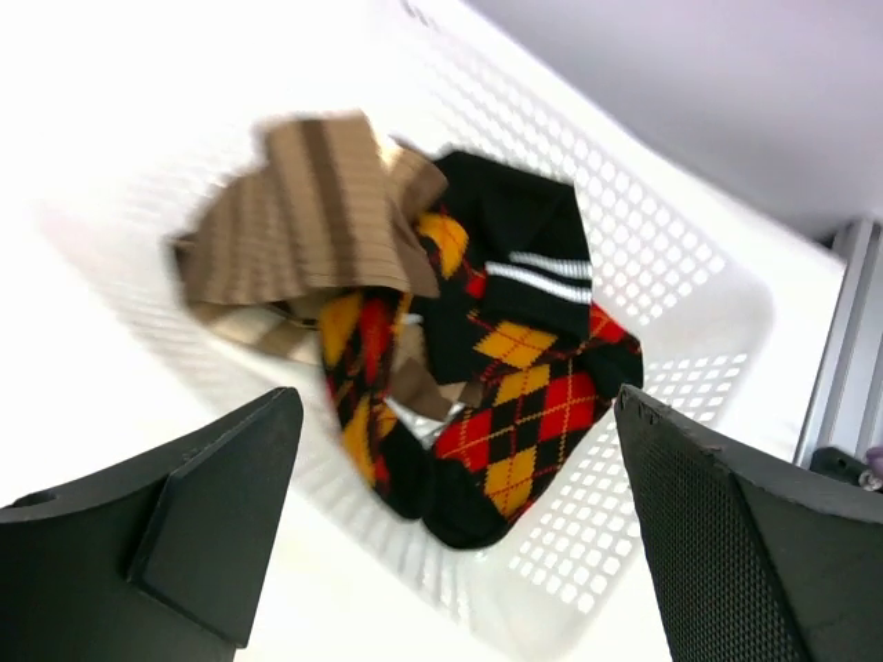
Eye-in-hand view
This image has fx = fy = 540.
Distance the end effector must still advance to draw level with the brown striped sock seen at (297, 207) (centimeters)? Answer: 9.9 centimetres
Determine the left-right offset of the brown striped sock seen at (297, 207) from the fingertips. Measure in centimeters. Answer: left: 6.4 centimetres
